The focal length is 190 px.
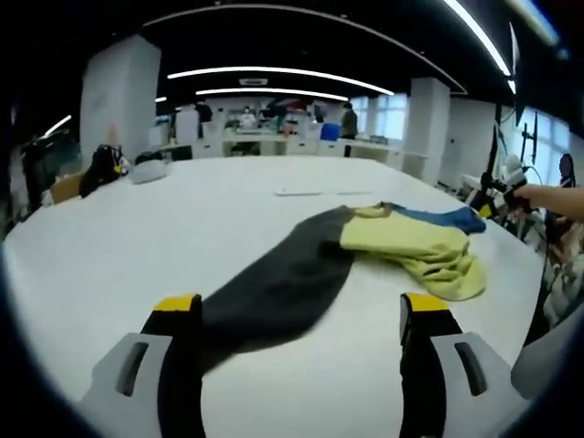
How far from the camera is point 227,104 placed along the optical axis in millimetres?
4902

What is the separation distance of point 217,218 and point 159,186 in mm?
388

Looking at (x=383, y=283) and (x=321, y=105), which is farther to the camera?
(x=321, y=105)

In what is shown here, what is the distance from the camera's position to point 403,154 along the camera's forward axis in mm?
2985

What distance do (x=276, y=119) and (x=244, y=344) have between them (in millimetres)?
5742

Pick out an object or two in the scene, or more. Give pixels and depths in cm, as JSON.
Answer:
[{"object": "large white table", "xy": [137, 227], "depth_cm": 30.6}, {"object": "grey panel", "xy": [274, 292], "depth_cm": 21.0}]

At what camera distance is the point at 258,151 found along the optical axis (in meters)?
4.400

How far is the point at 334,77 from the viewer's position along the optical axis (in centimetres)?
409.7

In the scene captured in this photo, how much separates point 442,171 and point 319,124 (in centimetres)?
340.2

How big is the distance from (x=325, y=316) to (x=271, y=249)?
137 mm

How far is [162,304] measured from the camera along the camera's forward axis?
7.9 cm

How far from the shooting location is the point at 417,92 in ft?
10.396

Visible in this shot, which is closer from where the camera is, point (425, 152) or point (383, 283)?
point (383, 283)

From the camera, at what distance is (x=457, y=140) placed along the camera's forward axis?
315.4 cm

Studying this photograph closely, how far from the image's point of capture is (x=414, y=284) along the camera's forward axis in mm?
227

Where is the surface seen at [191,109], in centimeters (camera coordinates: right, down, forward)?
(-140.7, -138.1, 194.1)

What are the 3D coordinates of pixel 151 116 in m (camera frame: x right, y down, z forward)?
(-2.455, -1.648, 2.186)

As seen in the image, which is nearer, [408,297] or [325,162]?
[408,297]
